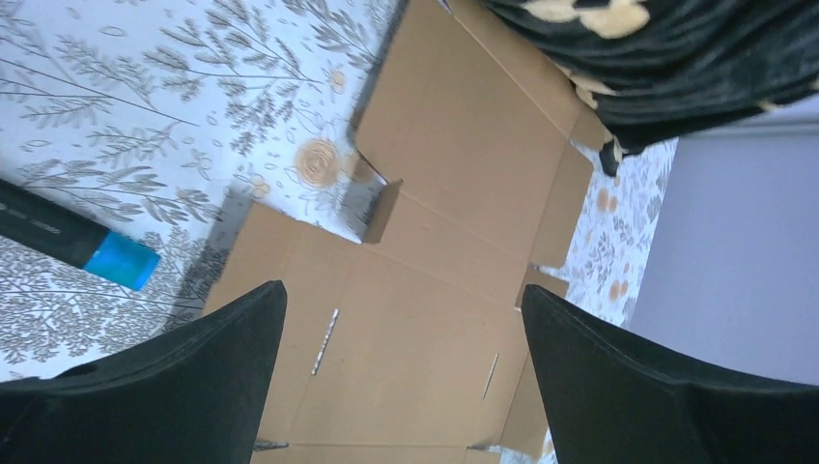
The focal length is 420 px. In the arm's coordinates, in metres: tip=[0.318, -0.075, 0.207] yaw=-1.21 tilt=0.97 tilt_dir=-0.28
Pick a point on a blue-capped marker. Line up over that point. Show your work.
Blue-capped marker: pixel (38, 222)
Where the gripper would land: (227, 231)
Error right in the image ≈ -0.100 m
Error up in the image ≈ 0.014 m
Image right, in the arm's axes = (cos(yaw), sin(yaw)) = (cos(-1.21), sin(-1.21)) = (0.353, -0.936)
Image up, in the arm's axes = (-sin(yaw), cos(yaw)) = (0.936, 0.353)
Move = error right · image right + error up · image up = -0.100 · (0.353, -0.936) + 0.014 · (0.936, 0.353) = (-0.022, 0.099) m
New position = tip + move = (0.318, -0.075) + (-0.022, 0.099) = (0.296, 0.024) m
Distance to move = √((-0.022)² + 0.099²) = 0.101 m
Lined up to begin with (within 0.02 m)? 0.101 ≥ 0.02, so no
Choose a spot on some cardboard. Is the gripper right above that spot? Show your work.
Cardboard: pixel (405, 384)
Where the gripper would land: (227, 231)
Error right in the image ≈ 0.168 m
Error up in the image ≈ -0.176 m
Image right, in the arm's axes = (cos(yaw), sin(yaw)) = (cos(-1.21), sin(-1.21)) = (0.353, -0.936)
Image up, in the arm's axes = (-sin(yaw), cos(yaw)) = (0.936, 0.353)
Move = error right · image right + error up · image up = 0.168 · (0.353, -0.936) + (-0.176) · (0.936, 0.353) = (-0.105, -0.219) m
New position = tip + move = (0.318, -0.075) + (-0.105, -0.219) = (0.213, -0.294) m
Distance to move = √((-0.105)² + (-0.219)²) = 0.243 m
Lined up (within 0.02 m)? 0.243 ≥ 0.02, so no
